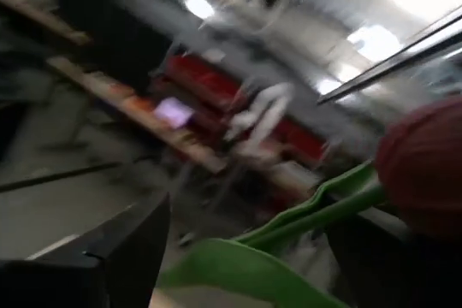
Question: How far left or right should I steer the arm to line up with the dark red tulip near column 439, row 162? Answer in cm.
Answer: right: 4

